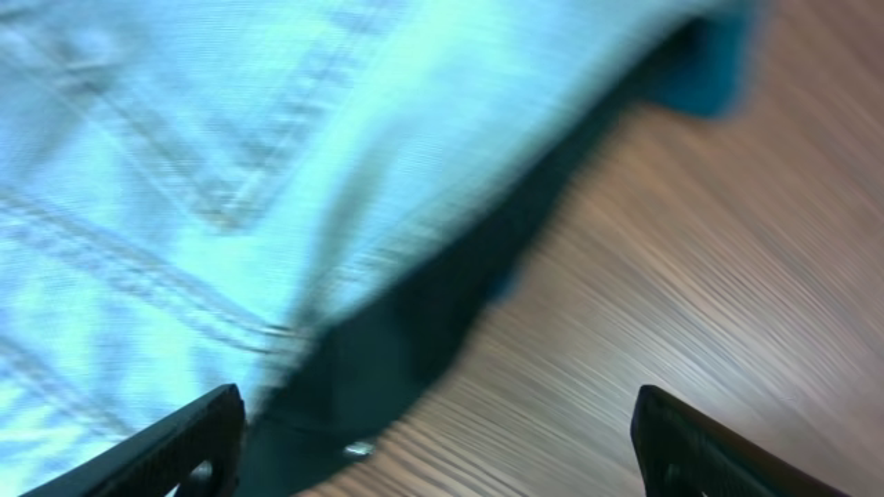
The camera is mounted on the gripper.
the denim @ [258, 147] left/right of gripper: left
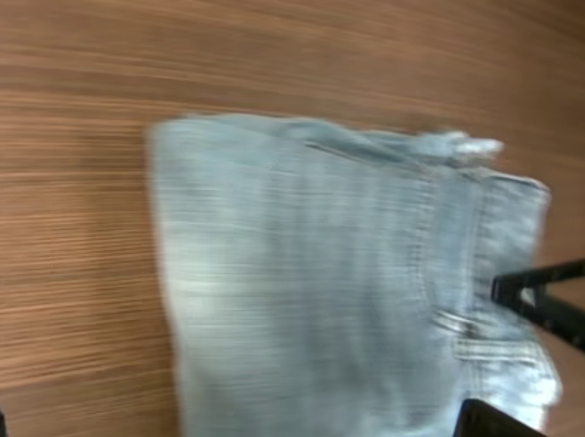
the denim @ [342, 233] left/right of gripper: right
